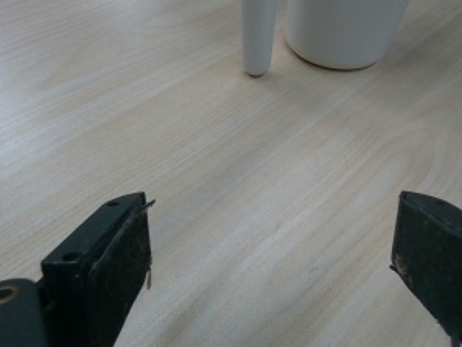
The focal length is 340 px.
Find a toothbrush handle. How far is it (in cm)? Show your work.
Position in the image: (259, 16)
Endpoints: (243, 38), (273, 38)
Size in pixels = 273 - 243 = 30 px
Real size: about 1.7 cm
Depth = focal length * real size / size in pixels = 340 * 1.7 / 30 = 19.3 cm
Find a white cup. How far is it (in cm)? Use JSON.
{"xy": [341, 31], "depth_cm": 19.2}
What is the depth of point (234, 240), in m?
0.142
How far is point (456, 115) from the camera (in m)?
0.193
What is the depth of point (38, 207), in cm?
14.9
